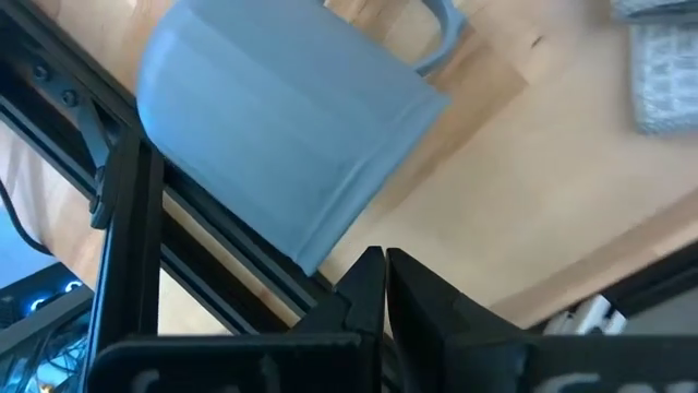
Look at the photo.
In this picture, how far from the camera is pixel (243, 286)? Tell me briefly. Roughly 9 in.
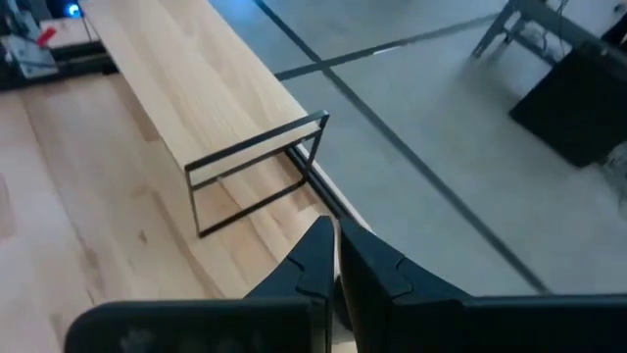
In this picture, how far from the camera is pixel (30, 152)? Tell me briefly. Roughly 20 in.
